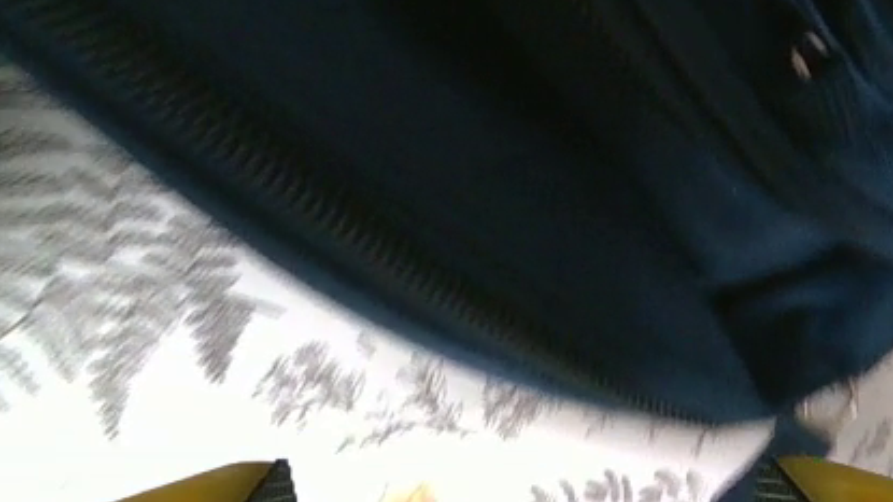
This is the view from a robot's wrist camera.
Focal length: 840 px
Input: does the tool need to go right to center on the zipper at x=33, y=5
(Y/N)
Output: N.
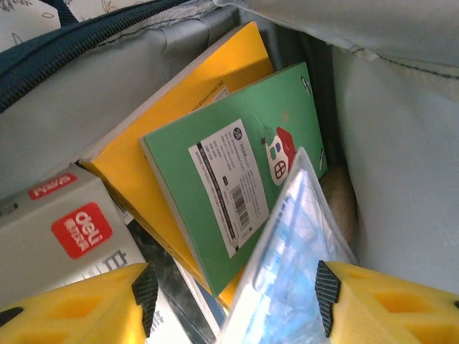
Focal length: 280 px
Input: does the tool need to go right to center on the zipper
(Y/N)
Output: N.
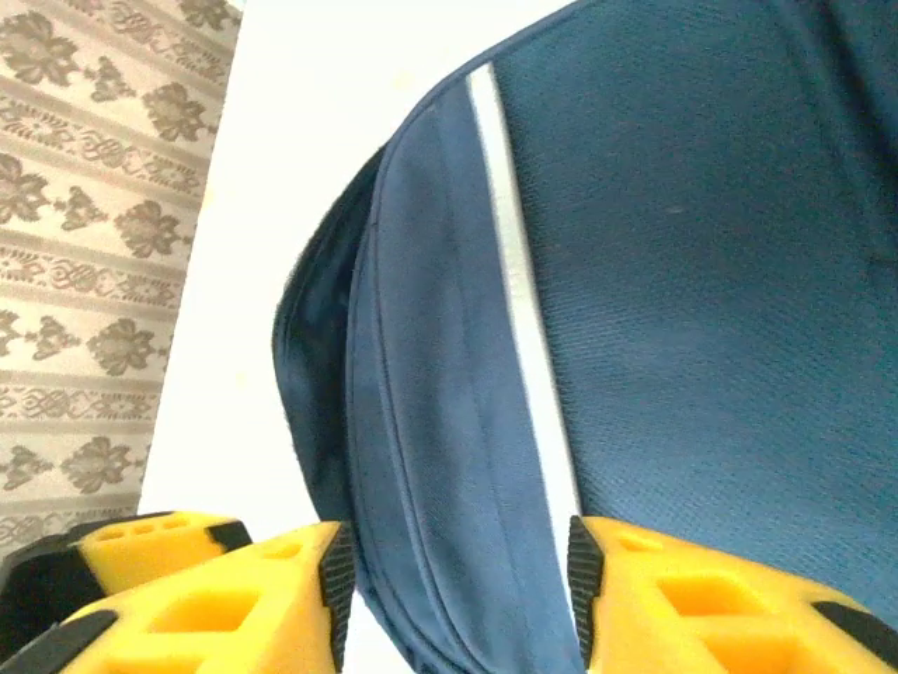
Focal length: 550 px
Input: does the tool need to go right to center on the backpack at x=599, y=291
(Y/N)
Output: Y.
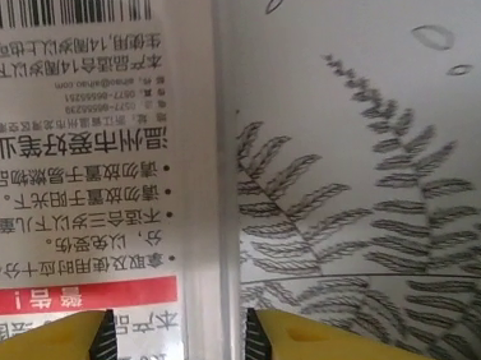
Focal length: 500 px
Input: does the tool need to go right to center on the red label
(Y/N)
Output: N.
